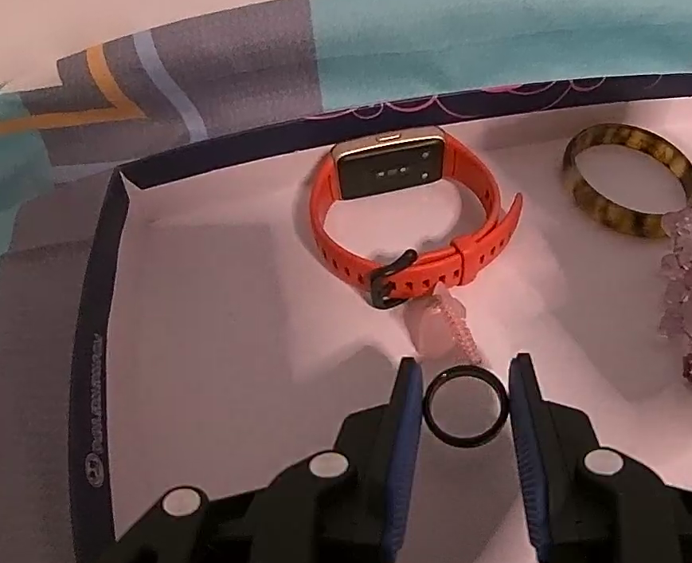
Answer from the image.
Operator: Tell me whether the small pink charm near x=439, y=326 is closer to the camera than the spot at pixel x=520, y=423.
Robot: No.
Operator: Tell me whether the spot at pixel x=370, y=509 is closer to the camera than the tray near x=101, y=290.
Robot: Yes.
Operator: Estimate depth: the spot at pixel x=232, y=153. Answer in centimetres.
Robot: It's about 18.1 centimetres away.
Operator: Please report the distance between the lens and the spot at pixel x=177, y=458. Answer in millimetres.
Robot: Close to 132 millimetres.
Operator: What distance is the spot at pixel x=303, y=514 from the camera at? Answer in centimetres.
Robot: 7.2 centimetres from the camera.
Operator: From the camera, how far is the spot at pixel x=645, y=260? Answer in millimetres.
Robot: About 155 millimetres.
